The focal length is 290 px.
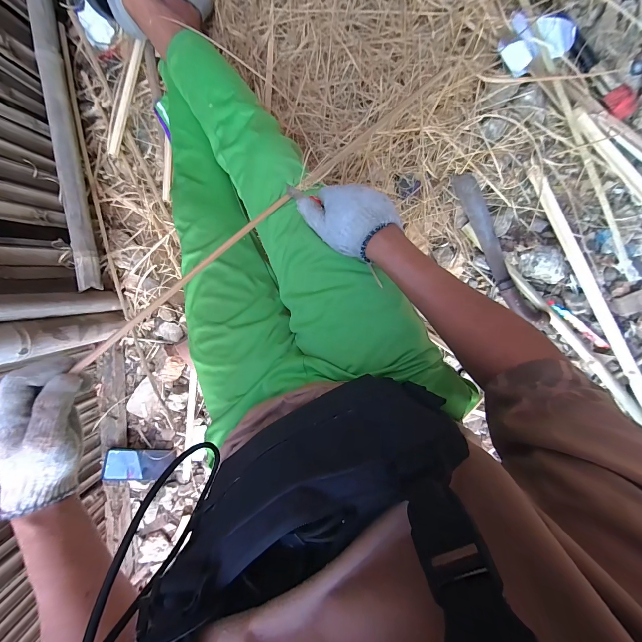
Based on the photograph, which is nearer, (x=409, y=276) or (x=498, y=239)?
(x=409, y=276)

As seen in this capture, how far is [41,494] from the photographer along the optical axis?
0.309 metres

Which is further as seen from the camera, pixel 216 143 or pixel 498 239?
pixel 498 239

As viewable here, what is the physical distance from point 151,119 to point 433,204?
705 mm

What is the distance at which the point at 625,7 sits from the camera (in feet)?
2.054

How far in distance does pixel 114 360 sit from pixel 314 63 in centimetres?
85.3

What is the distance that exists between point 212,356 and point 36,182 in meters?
0.567

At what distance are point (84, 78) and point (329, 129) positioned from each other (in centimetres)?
59.5

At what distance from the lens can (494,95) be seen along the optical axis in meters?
0.634

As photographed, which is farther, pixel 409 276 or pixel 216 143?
pixel 216 143

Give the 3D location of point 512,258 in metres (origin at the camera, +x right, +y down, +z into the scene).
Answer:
(0.445, -0.145, 0.671)

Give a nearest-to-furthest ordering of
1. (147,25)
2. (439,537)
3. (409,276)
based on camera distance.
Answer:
(439,537) → (409,276) → (147,25)

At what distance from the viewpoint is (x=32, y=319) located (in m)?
0.559

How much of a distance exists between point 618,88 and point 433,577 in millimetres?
969

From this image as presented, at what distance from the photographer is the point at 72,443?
32.6cm

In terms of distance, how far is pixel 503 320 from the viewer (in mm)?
292

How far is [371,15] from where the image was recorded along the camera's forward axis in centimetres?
60.6

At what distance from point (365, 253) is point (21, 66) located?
0.820 m

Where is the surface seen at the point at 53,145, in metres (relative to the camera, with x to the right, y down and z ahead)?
(-0.579, -0.380, 0.624)

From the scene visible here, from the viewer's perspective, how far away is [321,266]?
412 mm

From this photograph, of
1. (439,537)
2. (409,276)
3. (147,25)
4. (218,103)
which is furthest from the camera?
(147,25)

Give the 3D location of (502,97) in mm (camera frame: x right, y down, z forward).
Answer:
(397, -490, 633)

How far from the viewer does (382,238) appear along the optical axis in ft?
1.153
